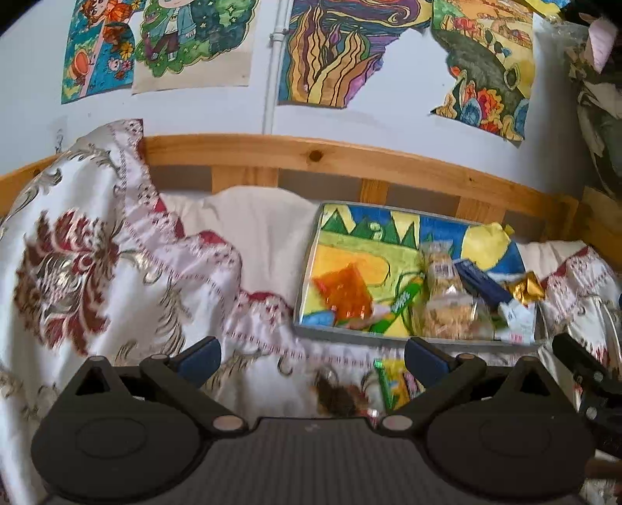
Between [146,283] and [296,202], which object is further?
[296,202]

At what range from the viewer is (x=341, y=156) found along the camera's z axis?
44.3cm

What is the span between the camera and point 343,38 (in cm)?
38.8

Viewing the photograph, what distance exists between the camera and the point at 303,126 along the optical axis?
47.8 centimetres

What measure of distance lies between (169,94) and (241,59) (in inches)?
6.16

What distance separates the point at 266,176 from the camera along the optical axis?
0.463 metres

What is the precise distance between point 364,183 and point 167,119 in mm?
402

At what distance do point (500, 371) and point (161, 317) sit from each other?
0.283 m

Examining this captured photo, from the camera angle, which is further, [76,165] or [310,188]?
[310,188]

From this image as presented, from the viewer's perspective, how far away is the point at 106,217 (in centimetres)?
28.1

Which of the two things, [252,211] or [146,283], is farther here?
[252,211]

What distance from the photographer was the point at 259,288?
1.280ft

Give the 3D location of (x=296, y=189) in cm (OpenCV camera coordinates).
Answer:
(-2.9, -13.8, 48.5)

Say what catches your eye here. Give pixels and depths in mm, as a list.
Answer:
- painted tray (388, 336): 310 mm

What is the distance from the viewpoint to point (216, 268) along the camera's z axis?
0.338 m

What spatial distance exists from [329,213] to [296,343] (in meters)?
0.247

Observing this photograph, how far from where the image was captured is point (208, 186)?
474 mm

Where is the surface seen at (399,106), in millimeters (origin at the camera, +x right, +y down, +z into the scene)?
(159, -302, 455)
